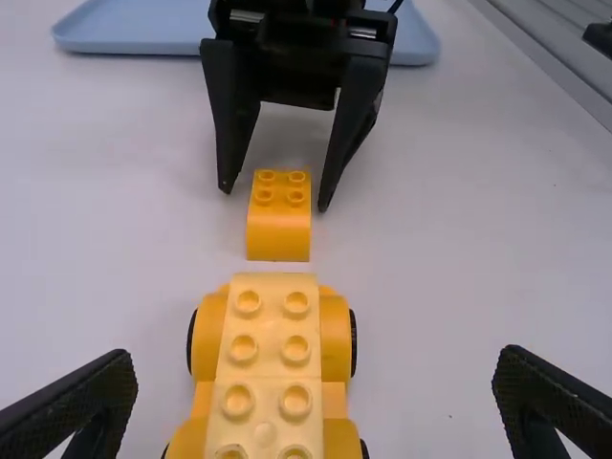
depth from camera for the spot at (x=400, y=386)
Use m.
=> 0.152 m.
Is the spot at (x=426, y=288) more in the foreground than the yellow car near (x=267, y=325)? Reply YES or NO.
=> NO.
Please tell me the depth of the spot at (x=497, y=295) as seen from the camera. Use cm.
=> 18.6 cm.
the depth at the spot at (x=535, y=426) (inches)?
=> 3.2 in.
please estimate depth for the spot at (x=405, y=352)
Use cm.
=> 16.2 cm.
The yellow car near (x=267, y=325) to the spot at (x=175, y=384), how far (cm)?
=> 5.5 cm.
